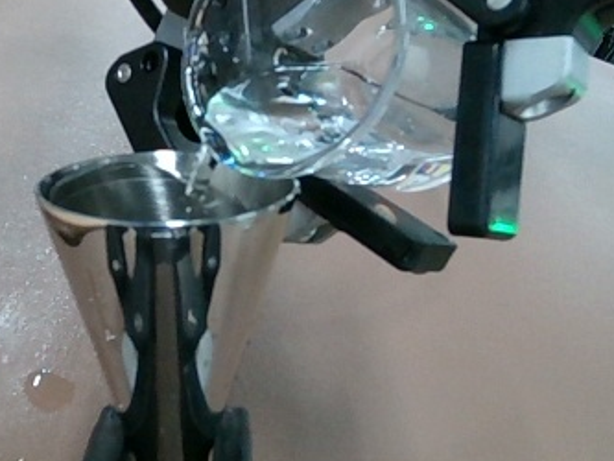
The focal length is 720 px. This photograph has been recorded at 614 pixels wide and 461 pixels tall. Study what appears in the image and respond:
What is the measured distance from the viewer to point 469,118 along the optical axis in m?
0.16

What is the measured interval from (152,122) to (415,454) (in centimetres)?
16.4

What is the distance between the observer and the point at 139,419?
0.13m

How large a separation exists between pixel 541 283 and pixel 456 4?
0.31m

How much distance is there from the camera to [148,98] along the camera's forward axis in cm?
20.7

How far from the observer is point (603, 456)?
1.093ft

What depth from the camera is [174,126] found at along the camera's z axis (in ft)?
0.68

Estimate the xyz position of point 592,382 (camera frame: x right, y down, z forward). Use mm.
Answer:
(141, 75, 381)

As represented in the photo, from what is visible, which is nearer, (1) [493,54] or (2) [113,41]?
(1) [493,54]

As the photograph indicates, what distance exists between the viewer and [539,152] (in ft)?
2.22

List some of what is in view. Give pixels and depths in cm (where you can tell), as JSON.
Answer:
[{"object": "clear glass beaker", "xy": [295, 59]}, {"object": "shiny metal cup", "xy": [161, 271], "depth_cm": 11.1}]

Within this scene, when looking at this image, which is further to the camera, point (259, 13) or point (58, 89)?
point (58, 89)

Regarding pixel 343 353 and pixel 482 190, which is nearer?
pixel 482 190

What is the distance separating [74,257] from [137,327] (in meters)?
0.01

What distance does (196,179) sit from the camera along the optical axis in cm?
14.3

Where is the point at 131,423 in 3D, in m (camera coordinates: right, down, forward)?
(-0.032, 0.035, 0.128)

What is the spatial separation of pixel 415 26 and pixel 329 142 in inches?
1.39

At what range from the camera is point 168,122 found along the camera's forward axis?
0.21 m
